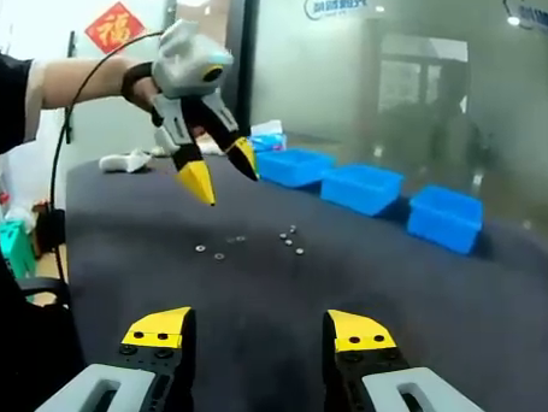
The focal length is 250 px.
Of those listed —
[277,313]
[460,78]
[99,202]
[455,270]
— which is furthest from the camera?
[460,78]

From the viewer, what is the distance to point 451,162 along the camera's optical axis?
0.510 metres

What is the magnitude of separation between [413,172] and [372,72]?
29.4 centimetres

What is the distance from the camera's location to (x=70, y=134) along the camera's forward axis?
4.126 feet

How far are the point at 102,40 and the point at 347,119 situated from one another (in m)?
1.657

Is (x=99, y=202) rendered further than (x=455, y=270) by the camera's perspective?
Yes

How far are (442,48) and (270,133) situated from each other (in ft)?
1.956

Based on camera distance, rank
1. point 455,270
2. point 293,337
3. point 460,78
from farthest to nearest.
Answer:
point 460,78 → point 455,270 → point 293,337

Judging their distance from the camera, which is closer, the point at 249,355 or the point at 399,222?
the point at 249,355

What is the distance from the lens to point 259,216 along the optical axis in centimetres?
37.7

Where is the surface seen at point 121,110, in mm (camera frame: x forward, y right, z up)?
(1431, -1046, 648)

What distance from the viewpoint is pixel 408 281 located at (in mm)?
243

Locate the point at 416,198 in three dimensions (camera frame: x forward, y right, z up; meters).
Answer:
(0.363, 0.228, 0.010)

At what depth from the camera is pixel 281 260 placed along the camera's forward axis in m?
0.271

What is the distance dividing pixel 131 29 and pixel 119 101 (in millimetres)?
535

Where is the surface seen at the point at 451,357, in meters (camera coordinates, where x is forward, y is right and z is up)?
(0.140, 0.143, -0.123)

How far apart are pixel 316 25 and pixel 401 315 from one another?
2.732 ft

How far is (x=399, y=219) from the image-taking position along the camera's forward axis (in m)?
0.401

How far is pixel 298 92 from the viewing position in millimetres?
802

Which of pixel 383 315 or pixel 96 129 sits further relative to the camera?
pixel 96 129

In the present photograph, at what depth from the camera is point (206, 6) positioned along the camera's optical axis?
1.156 meters

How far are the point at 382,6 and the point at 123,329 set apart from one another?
846 mm

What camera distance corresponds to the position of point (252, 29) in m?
0.867
